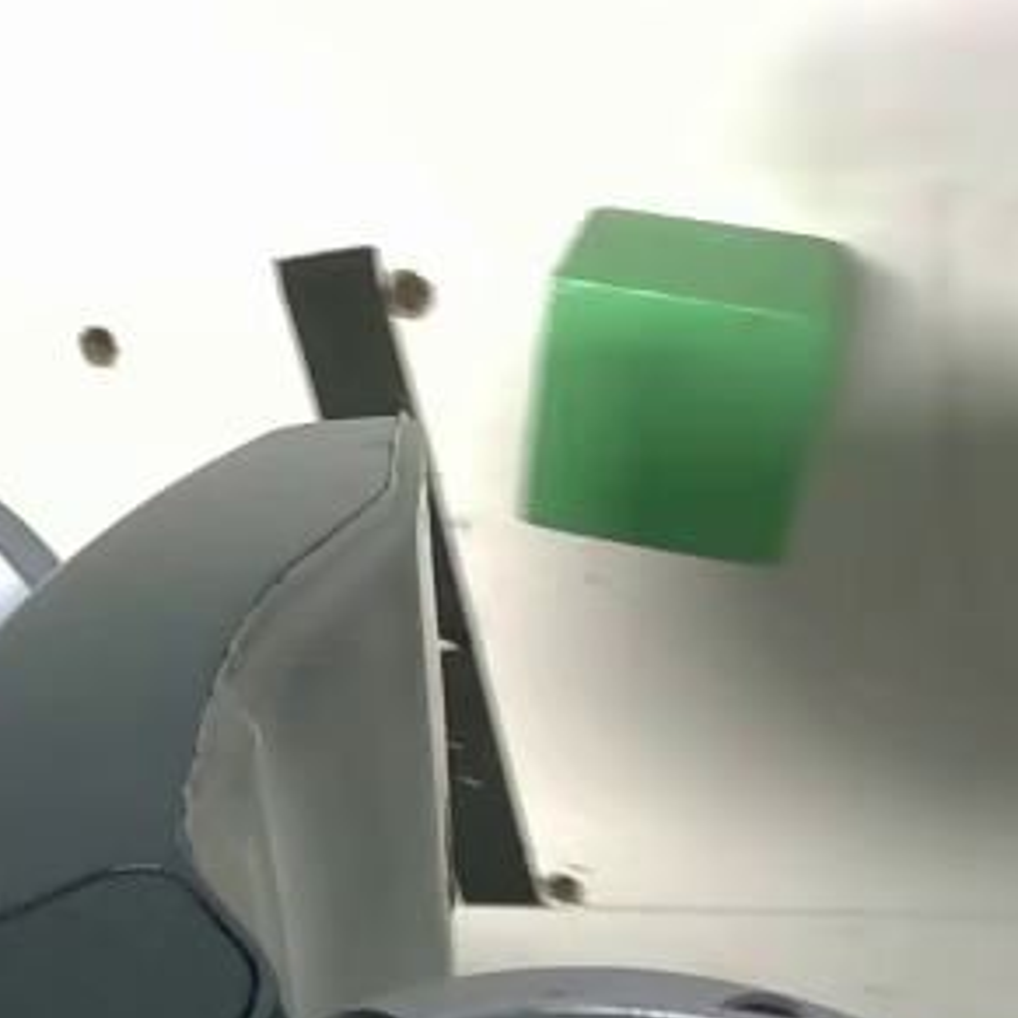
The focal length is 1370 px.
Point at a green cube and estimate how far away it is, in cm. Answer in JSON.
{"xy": [690, 337], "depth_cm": 18.9}
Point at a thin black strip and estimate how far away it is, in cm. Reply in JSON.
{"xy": [334, 292], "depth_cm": 24.5}
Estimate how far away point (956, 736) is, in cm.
25.3
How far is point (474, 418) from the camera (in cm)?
24.9
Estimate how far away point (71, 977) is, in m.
0.070
